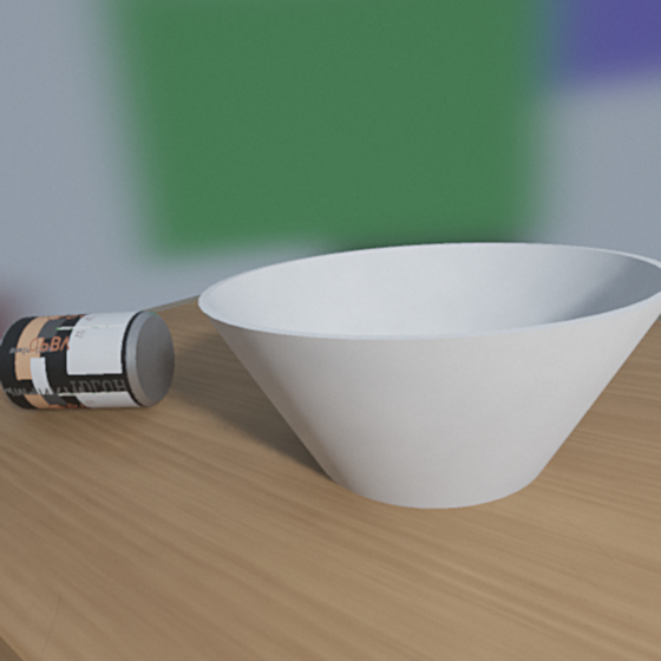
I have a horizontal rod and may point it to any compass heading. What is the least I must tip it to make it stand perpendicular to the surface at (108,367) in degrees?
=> 10 degrees.
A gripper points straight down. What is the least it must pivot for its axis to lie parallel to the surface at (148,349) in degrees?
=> 0 degrees.
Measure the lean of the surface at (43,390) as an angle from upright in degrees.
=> 15 degrees.
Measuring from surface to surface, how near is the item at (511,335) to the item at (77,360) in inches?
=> 3.8 in.
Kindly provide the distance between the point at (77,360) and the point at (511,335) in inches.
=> 12.5 in.
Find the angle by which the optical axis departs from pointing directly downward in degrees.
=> 74 degrees.
